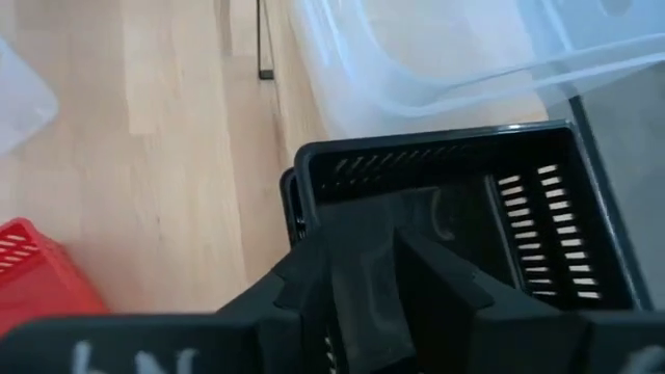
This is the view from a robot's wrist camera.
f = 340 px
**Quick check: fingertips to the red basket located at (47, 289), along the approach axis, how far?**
14.4 cm.

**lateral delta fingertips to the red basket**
Left 25.7 cm.

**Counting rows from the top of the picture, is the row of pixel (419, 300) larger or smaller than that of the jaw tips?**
Larger.

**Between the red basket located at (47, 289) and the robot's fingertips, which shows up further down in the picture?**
The red basket located at (47, 289).

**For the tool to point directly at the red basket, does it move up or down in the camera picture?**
Down.

